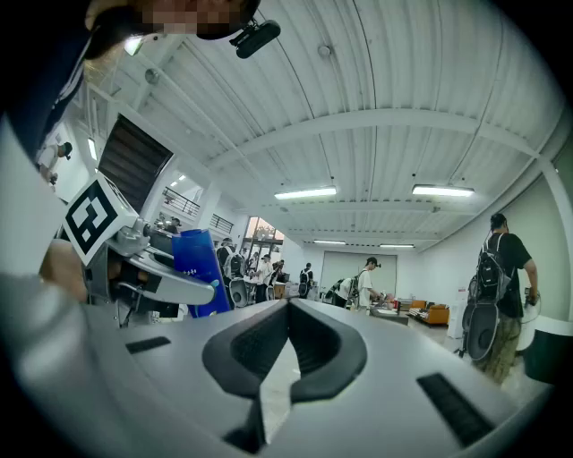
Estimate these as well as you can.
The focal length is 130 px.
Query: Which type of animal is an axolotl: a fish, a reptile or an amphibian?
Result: An amphibian.
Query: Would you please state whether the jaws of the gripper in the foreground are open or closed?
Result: The gripper's jaws appear to be closed, with their tips meeting.
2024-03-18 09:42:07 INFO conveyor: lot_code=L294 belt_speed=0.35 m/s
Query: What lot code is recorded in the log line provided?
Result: The recorded lot code is L294.
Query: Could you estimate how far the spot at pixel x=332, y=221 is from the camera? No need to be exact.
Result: ~14 feet
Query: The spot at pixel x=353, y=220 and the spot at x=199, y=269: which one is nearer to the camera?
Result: the spot at x=199, y=269
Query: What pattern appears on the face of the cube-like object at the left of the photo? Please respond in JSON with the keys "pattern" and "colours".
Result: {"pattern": "square fiducial-style marker made of blocks", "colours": ["black", "white"]}
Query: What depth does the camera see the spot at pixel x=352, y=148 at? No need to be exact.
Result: ~6 feet
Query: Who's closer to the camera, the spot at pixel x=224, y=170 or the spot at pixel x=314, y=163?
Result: the spot at pixel x=314, y=163
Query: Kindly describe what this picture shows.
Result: A fisheye view over a gripper shows a large white room with a ribbed ceiling and strip lights, where several people, some wearing caps and backpack-like gear, are standing or working.
